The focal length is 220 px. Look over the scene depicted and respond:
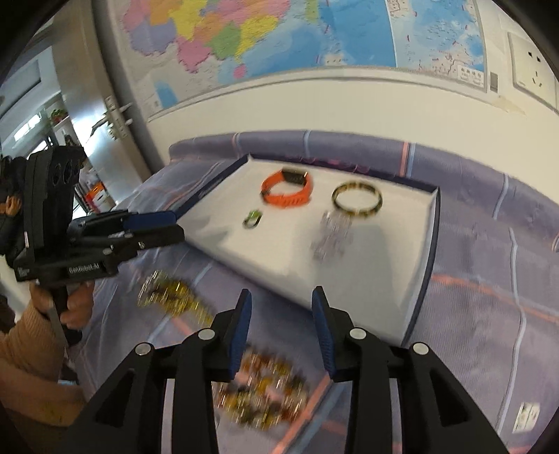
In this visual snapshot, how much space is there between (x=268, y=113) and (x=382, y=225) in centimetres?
29.8

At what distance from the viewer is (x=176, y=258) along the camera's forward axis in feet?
0.820

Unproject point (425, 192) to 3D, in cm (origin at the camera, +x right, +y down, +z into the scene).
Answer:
(16.8, -5.7, 20.4)

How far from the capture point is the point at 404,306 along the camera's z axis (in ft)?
0.491

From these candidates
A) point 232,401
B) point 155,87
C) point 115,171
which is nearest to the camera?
point 232,401

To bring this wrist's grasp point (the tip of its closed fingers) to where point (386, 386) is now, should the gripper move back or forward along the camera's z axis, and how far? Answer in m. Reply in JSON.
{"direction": "back", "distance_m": 0.081}

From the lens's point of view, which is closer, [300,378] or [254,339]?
[300,378]

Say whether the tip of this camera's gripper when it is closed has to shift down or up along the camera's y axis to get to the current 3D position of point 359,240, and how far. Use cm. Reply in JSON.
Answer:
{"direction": "up", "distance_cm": 3.8}

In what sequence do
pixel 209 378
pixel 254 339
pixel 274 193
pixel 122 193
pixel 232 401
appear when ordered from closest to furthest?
pixel 209 378 → pixel 232 401 → pixel 254 339 → pixel 274 193 → pixel 122 193

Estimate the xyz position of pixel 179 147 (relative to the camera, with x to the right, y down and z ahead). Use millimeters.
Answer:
(-302, -280, 540)

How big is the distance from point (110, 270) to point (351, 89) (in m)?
0.354

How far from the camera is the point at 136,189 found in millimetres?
445

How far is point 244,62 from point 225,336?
0.421 m

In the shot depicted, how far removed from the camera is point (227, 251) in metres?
0.236

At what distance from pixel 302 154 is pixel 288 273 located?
0.780ft

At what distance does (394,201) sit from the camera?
0.229m

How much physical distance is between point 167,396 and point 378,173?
1.068 ft

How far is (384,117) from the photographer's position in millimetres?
248

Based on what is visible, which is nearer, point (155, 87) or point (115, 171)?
point (155, 87)

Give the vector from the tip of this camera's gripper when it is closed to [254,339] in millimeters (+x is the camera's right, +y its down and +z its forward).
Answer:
(-23, 44, 33)

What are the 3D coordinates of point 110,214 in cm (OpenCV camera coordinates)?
(-18.4, -3.0, 17.6)

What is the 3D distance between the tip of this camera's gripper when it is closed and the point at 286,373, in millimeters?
61

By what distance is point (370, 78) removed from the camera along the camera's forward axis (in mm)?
216

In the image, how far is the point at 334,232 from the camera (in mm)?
219

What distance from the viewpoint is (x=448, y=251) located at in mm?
168

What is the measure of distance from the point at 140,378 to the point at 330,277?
0.545ft

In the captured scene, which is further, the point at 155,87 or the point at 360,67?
the point at 155,87
